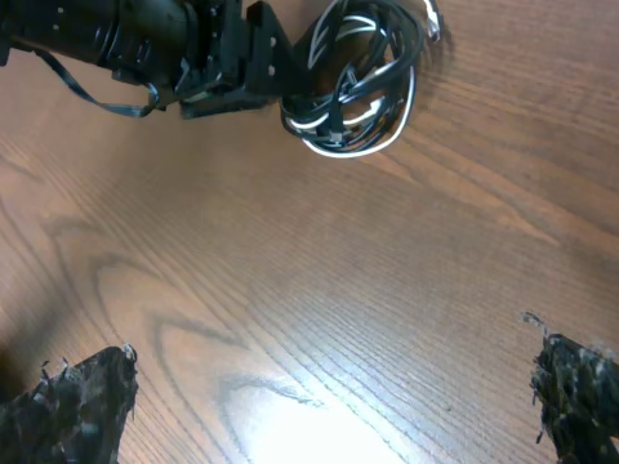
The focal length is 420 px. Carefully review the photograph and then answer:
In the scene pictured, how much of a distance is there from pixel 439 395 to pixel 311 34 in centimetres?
31.2

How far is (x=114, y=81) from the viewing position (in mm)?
516

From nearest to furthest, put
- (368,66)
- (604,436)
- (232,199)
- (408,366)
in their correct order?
(604,436) → (408,366) → (368,66) → (232,199)

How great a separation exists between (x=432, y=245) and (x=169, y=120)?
31.5cm

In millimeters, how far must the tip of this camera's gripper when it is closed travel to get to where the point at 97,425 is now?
47

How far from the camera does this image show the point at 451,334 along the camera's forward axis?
0.931 ft

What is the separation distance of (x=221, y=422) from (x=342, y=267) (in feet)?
0.53

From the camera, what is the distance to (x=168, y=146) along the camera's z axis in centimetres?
44.9

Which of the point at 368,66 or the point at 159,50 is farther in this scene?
the point at 368,66

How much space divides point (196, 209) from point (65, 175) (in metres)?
0.22

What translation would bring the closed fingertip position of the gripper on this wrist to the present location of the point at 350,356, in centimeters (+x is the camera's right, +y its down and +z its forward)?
(2.7, 5.8, 21.6)

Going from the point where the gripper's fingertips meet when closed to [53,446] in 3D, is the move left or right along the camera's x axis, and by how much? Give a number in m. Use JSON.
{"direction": "left", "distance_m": 0.048}

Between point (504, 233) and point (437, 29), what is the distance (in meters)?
0.18

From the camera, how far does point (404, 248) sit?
0.31m

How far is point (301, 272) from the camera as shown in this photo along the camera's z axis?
0.34m

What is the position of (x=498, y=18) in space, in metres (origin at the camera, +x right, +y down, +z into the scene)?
(0.149, -0.169, 0.323)

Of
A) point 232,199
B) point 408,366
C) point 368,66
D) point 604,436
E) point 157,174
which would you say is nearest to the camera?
point 604,436

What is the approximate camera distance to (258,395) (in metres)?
0.34

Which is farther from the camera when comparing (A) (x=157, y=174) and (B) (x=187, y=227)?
(A) (x=157, y=174)

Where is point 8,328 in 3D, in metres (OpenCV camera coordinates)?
(-0.347, 0.111, 0.492)

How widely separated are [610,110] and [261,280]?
0.942ft

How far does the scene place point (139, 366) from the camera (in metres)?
0.40

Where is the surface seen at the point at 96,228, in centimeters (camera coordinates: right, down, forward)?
(-23.4, -0.4, 46.6)

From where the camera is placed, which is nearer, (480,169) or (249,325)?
(480,169)

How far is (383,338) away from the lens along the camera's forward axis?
30.3 cm

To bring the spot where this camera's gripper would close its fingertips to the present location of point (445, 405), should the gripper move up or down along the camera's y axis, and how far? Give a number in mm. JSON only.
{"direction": "down", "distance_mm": 81}

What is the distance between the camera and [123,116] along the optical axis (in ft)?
1.61
